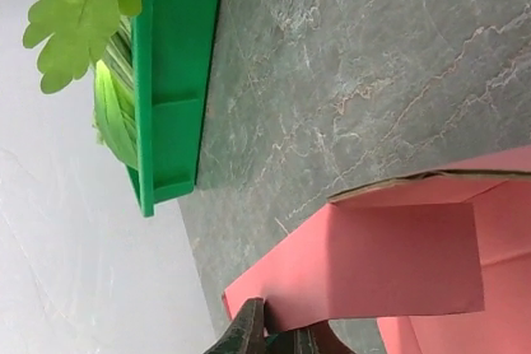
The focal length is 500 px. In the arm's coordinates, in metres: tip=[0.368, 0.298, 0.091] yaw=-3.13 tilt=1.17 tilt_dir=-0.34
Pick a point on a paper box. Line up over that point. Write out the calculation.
Paper box: pixel (507, 271)
Spot straight below the gripper: (475, 252)
Offset right in the picture ≈ 0.016 m
Offset up in the picture ≈ 0.001 m
Picture right, in the arm's axes = (cos(yaw), sin(yaw)) = (cos(-3.13), sin(-3.13)) = (-1.000, -0.012)
Picture up, in the arm's axes = (-sin(yaw), cos(yaw)) = (0.012, -1.000)
Move = offset right · picture right + offset up · picture up = 0.016 · (-1.000, -0.012) + 0.001 · (0.012, -1.000) = (-0.016, -0.001) m
New position = tip + move = (0.368, 0.298) + (-0.016, -0.001) = (0.352, 0.297) m
Length of the move = √((-0.016)² + (-0.001)²) = 0.016 m
Lined up before moving (within 0.02 m)? 0.016 < 0.02, so yes
